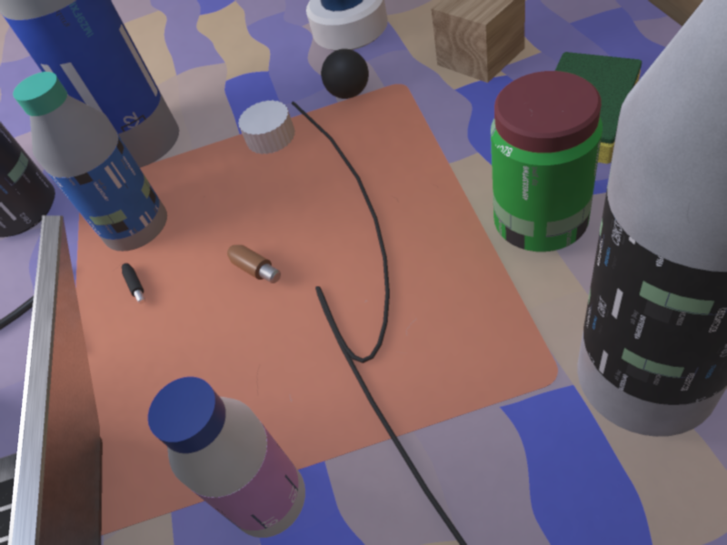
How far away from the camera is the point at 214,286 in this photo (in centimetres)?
46.3

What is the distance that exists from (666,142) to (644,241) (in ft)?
0.143

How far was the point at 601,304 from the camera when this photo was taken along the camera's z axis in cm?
28.9

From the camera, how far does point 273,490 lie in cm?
31.2

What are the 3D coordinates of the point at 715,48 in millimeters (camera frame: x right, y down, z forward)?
(103, -66, 183)

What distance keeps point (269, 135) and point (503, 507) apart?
0.347 m

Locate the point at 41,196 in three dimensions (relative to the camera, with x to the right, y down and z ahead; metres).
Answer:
(-0.277, -0.065, 0.535)

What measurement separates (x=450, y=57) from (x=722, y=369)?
37.1cm

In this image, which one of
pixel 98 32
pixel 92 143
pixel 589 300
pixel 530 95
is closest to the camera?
pixel 589 300

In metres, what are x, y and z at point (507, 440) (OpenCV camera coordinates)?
(0.082, 0.095, 0.353)

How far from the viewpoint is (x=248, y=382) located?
407mm

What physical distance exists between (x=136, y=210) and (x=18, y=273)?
0.123 meters

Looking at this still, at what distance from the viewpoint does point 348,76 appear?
1.760 feet

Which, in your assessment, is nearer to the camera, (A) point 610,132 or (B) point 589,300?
(B) point 589,300

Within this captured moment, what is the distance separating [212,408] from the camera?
10.33 inches

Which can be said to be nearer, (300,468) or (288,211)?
(300,468)

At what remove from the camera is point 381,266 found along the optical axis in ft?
1.458

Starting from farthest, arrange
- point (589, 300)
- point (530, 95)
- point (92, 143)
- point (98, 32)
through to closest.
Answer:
1. point (98, 32)
2. point (92, 143)
3. point (530, 95)
4. point (589, 300)

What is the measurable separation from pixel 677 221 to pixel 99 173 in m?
0.378

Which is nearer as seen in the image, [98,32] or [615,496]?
[615,496]

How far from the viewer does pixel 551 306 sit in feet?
1.311

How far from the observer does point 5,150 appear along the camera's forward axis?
0.498 meters

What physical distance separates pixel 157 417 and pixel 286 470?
0.088 m
